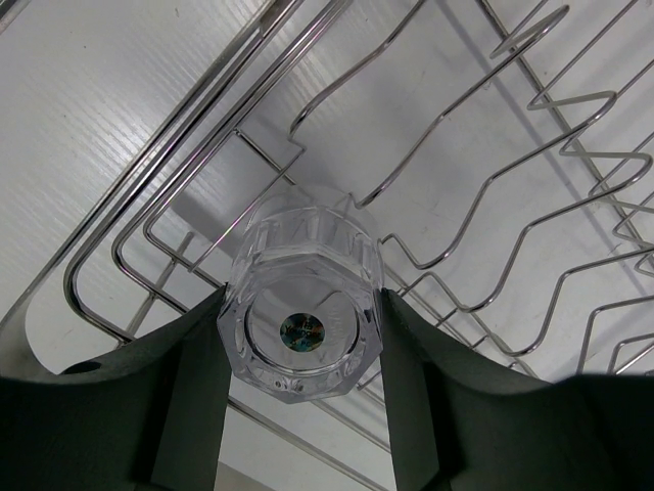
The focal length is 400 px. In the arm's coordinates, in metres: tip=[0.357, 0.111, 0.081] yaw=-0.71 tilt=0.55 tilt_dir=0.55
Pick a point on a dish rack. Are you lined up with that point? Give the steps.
Dish rack: at (217, 117)
Spot straight below the gripper: (309, 295)
Error right in the image ≈ -0.034 m
Error up in the image ≈ 0.060 m
Image right, in the arm's axes = (cos(yaw), sin(yaw)) = (cos(-0.71), sin(-0.71)) = (0.758, -0.652)
Image up, in the arm's axes = (-sin(yaw), cos(yaw)) = (0.652, 0.758)
Move = error right × image right + error up × image up = -0.034 × (0.758, -0.652) + 0.060 × (0.652, 0.758) = (0.013, 0.068) m
Target = tip + move = (0.357, 0.111) + (0.013, 0.068) = (0.370, 0.179) m
Length of the move = √(0.013² + 0.068²) = 0.069 m
Lined up (within 0.02 m)? 0.069 ≥ 0.02, so no
